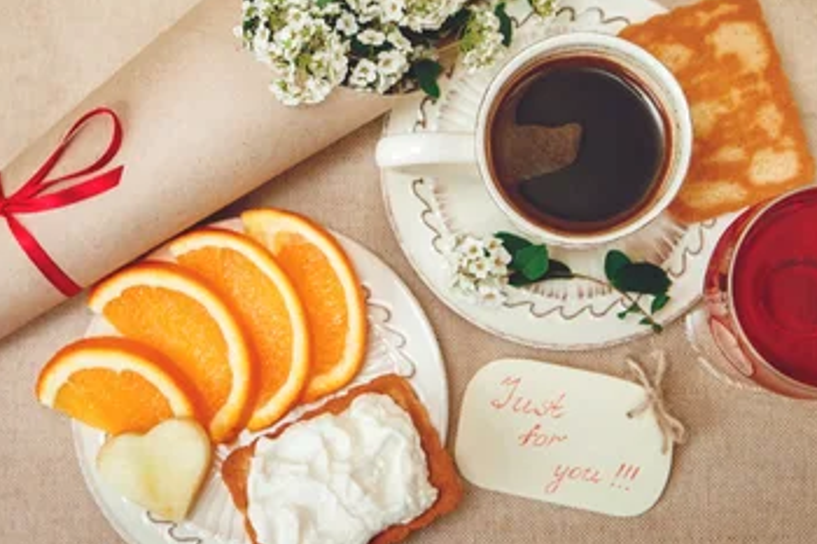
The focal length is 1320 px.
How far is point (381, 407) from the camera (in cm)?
50.4
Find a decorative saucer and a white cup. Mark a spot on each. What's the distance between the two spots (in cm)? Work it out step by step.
Decorative saucer: at (213, 510), depth ≈ 51.5 cm
White cup: at (514, 73), depth ≈ 48.0 cm
Gap across the image ≈ 20.2 cm
Depth gap = 51.5 − 48.0 = 3.5 cm
Total distance = √(gap across the image² + depth gap²) = √(20.2² + 3.5²) = 20.5 cm
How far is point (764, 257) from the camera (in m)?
0.494
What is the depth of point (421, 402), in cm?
51.6
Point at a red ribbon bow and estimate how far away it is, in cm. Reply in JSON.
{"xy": [5, 208], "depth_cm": 51.3}
